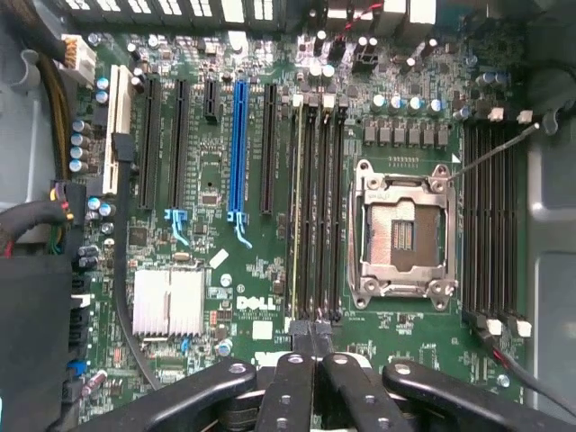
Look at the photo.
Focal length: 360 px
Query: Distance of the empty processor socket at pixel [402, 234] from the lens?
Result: 24.7 centimeters
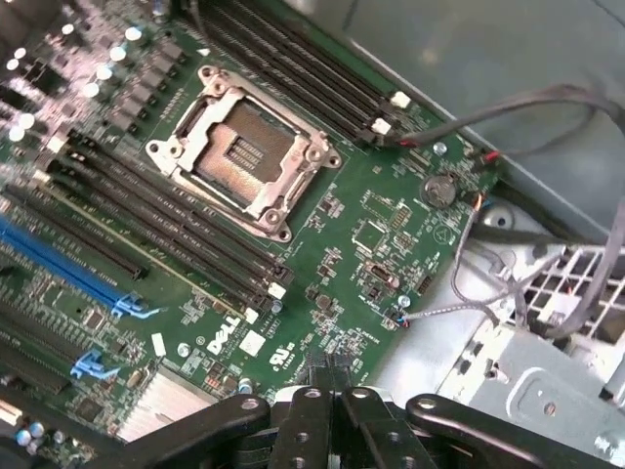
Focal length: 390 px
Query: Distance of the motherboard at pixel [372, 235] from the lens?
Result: 24.6 centimeters
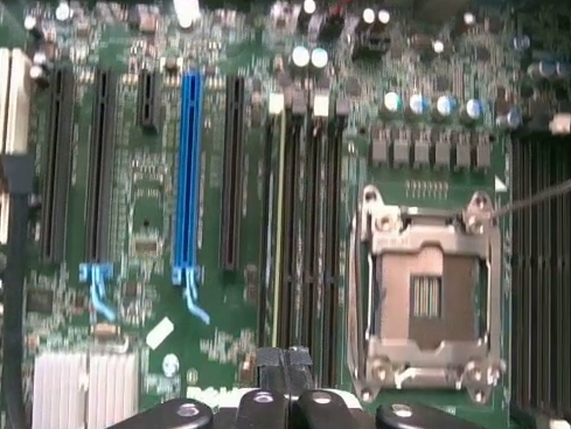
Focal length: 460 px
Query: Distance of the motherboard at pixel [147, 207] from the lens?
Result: 21.5 centimeters
